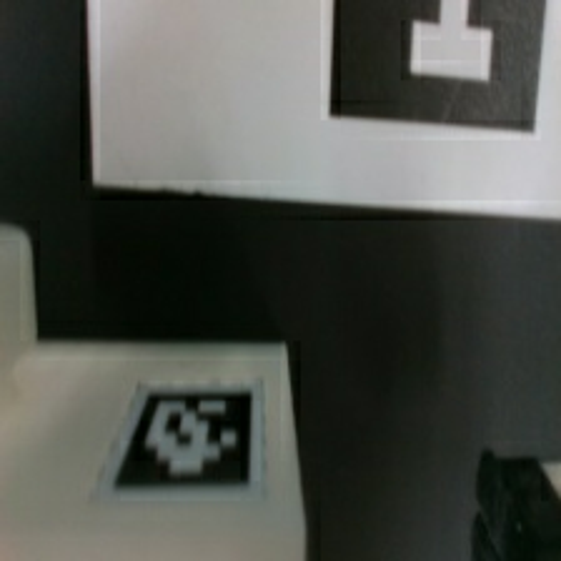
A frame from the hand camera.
1. What's the range from the camera to the point at [266, 444]?
68 mm.
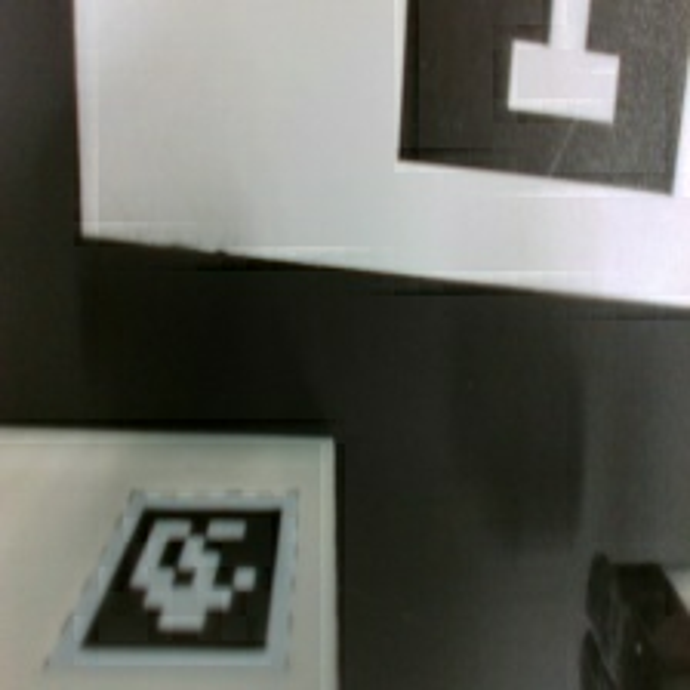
2. What's the range from the camera to the point at [189, 220]?
83 mm.
